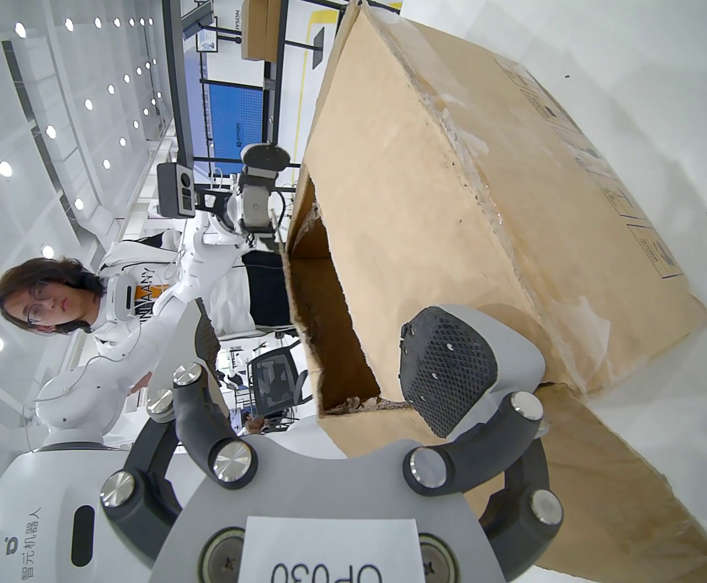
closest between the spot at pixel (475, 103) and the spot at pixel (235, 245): spot at pixel (475, 103)
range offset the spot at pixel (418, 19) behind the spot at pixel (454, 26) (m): 0.05
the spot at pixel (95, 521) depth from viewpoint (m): 0.31
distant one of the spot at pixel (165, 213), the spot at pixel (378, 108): spot at pixel (165, 213)
